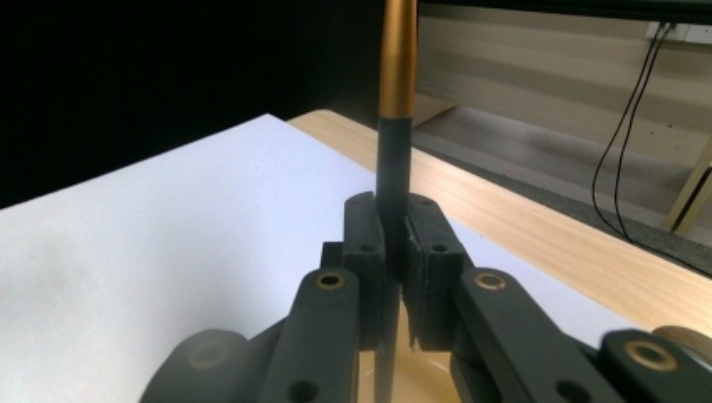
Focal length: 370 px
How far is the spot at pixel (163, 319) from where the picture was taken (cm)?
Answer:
approximately 27cm
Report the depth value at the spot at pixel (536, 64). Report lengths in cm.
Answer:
approximately 123cm
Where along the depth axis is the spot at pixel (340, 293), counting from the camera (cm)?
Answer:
approximately 7cm
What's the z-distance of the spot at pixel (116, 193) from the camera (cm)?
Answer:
approximately 42cm
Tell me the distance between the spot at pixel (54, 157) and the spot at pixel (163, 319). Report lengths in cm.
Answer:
approximately 57cm
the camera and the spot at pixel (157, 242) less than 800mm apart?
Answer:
yes
